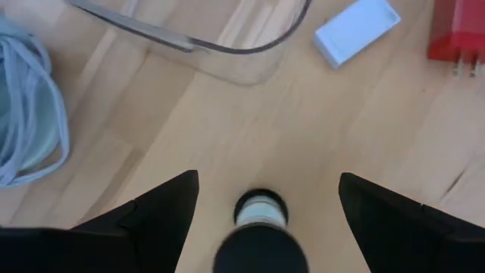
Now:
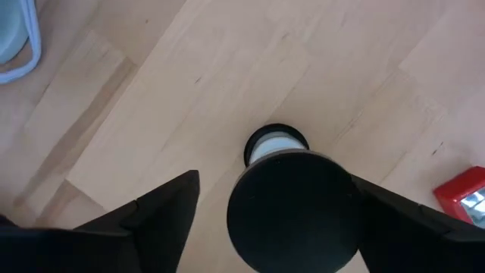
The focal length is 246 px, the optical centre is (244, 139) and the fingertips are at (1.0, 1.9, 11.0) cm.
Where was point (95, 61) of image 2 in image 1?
[110, 153]
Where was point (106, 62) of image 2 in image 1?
[119, 153]
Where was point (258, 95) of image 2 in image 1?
[239, 168]
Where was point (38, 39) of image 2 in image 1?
[67, 140]
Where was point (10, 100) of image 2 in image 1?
[41, 191]
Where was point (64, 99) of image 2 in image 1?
[85, 186]
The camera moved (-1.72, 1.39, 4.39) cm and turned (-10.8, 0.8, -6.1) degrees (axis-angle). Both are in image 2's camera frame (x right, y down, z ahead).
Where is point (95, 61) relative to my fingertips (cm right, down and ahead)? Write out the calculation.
Match in image 1: (110, 153)
Lens distortion: small
With the camera's turn undone = (110, 153) rotated by (10.8, -0.8, 6.1) degrees = (106, 92)
Disparity in y = 92 - 61 = 31 px
Pixels from centre = 92 - 139 = -47 px
Depth = (focal length * move down - pixels from centre * move ahead) / disparity = (246 * 1.39 - (-47) * 4.39) / 31 = (341.94 - (-206.33)) / 31 = 548.27 / 31 = 17.7 cm
Right of the camera: about -10.9 cm
Down from the camera: about -5.7 cm
Offset = (right, down, depth) - fingertips = (-10.9, -5.7, 17.7) - (1.0, 1.9, 11.0) = (-11.9, -7.6, 6.7) cm
Between the fingers? no
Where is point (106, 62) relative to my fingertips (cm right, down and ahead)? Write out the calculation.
Match in image 1: (119, 153)
Lens distortion: small
With the camera's turn undone = (119, 153) rotated by (10.8, -0.8, 6.1) degrees = (115, 93)
Disparity in y = 93 - 62 = 31 px
Pixels from centre = 93 - 139 = -46 px
Depth = (focal length * move down - pixels from centre * move ahead) / disparity = (246 * 1.39 - (-46) * 4.39) / 31 = (341.94 - (-201.94)) / 31 = 543.88 / 31 = 17.5 cm
Right of the camera = (x - centre x) * depth / focal length = (106 - 244) * 17.5 / 246 = -9.8 cm
Down from the camera = (y - centre y) * depth / focal length = (62 - 139) * 17.5 / 246 = -5.5 cm
Offset = (right, down, depth) - fingertips = (-9.8, -5.5, 17.5) - (1.0, 1.9, 11.0) = (-10.8, -7.4, 6.5) cm
Between the fingers? no
